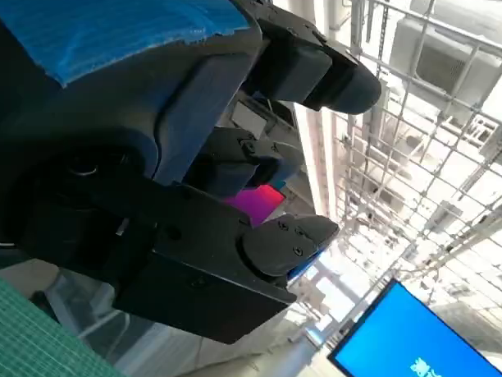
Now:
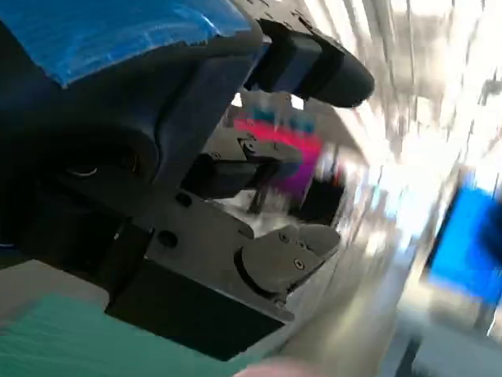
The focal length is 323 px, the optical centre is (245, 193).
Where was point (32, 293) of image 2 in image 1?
out of view
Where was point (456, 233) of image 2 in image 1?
[375, 326]
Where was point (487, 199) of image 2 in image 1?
[412, 303]
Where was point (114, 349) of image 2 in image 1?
out of view
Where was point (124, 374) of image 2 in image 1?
out of view
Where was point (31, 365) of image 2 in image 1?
out of view
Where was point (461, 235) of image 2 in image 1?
[379, 329]
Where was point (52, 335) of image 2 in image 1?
out of view
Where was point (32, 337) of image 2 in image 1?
out of view
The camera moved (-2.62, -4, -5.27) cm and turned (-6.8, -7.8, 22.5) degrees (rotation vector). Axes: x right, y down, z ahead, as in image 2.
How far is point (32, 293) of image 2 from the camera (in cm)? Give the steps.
Match in image 1: out of view, so can't triangulate
Depth by eye ~ 43.6 cm
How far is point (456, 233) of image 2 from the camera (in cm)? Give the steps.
Match in image 1: (375, 326)
Lens distortion: small
Corrected for the turn = (375, 326) rotated by (6.8, 7.8, -22.5) degrees = (460, 222)
Disparity in y = 222 - 233 = -11 px
Pixels from centre = 222 - 193 = 29 px
Depth = (focal length * move down - pixels from centre * move ahead) / disparity = (323 * (-4) - 29 * (-5.27)) / (-11) = (-1292 - (-152.83)) / (-11) = -1139.17 / (-11) = 103.6 cm
